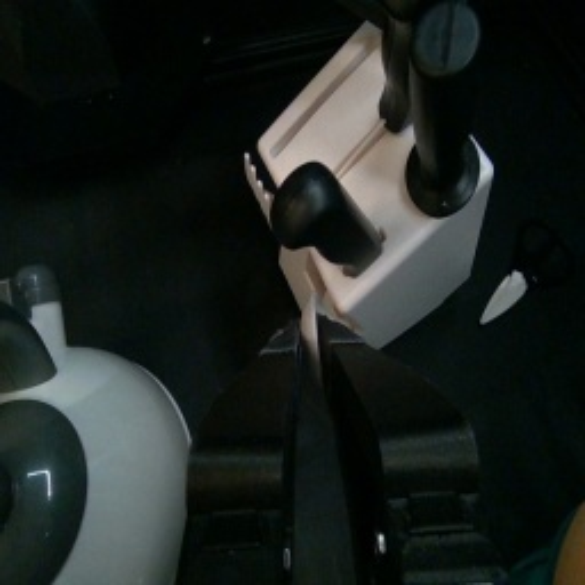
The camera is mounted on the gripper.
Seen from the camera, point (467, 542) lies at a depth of 6.7cm.
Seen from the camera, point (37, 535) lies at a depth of 13.4cm.
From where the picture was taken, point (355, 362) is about 10.2cm away.
